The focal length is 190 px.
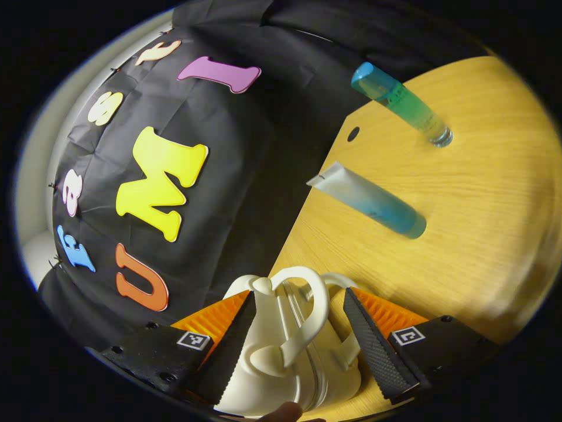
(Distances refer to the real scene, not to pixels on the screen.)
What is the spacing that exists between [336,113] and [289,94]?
170mm

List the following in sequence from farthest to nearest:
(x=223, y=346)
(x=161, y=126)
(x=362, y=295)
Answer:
(x=161, y=126) > (x=362, y=295) > (x=223, y=346)

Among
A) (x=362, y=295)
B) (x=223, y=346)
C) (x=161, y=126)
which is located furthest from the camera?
(x=161, y=126)

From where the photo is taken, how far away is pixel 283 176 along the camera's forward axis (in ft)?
1.72

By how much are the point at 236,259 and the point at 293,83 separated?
0.66 m

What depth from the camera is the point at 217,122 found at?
0.47m

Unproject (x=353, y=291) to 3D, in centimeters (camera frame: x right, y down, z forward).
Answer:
(5.7, 7.4, 12.8)

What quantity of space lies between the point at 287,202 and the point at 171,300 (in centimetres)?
61.4

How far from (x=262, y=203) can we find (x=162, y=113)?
0.51 metres

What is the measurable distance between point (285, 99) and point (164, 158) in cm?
43.1

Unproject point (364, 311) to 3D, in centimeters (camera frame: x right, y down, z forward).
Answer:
(5.1, 7.3, 9.3)

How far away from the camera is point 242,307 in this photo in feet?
0.36

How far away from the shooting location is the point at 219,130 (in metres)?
0.48

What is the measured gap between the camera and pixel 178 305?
0.55 meters

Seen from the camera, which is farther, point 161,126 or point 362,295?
point 161,126

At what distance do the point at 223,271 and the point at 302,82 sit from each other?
2.433 ft

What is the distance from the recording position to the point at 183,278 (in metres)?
0.54

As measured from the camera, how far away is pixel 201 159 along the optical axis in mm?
489

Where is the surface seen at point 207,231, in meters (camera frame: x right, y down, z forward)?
(-0.222, 0.067, 0.524)

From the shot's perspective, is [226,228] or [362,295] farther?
[226,228]

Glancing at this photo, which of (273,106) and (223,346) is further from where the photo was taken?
(273,106)

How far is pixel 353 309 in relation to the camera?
0.353ft

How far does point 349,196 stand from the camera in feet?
0.41
